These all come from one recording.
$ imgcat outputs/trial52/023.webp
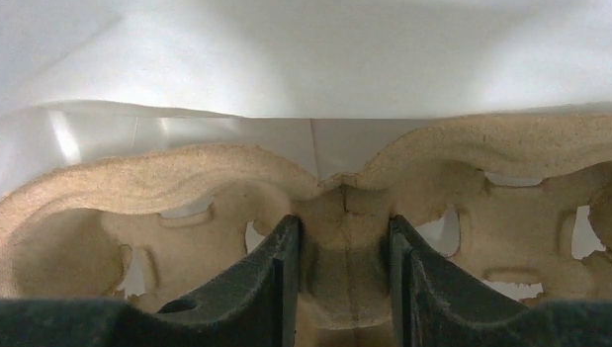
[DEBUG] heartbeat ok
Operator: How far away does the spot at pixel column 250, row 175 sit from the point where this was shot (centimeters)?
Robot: 14.2 centimeters, roughly.
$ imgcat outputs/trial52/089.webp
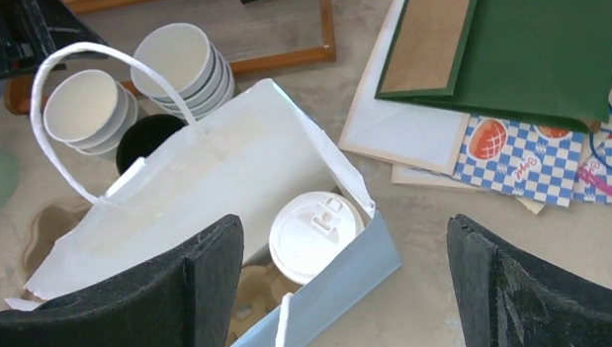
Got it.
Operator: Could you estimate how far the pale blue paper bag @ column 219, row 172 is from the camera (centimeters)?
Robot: The depth is 35.0 centimeters.
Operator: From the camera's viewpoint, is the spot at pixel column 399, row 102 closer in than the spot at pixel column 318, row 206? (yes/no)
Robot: no
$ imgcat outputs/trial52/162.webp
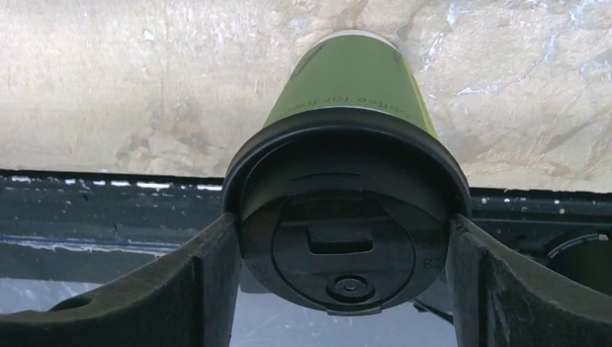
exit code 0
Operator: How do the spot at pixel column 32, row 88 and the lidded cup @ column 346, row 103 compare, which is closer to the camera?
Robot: That's the lidded cup @ column 346, row 103.
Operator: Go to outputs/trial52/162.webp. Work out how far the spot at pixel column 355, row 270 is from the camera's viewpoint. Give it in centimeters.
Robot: The depth is 13.9 centimeters.
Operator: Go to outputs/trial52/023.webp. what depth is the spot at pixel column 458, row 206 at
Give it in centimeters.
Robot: Depth: 15.6 centimeters.
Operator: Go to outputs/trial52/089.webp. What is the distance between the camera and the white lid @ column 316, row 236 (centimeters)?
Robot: I'd say 39.2 centimeters.
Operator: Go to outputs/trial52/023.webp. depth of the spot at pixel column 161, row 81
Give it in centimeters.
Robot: Estimated at 17.8 centimeters.
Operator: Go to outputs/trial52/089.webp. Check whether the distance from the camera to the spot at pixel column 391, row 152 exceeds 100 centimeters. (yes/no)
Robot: no
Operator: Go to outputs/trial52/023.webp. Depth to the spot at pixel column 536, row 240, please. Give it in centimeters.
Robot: Maybe 15.6 centimeters.
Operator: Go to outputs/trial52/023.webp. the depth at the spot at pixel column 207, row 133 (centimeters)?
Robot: Around 18.1 centimeters.
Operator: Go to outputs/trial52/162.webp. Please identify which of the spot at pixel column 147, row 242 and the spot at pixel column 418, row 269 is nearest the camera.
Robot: Pretty sure it's the spot at pixel column 418, row 269.
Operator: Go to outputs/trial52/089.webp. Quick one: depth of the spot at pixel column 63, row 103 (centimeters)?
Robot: Estimated at 49.9 centimeters.
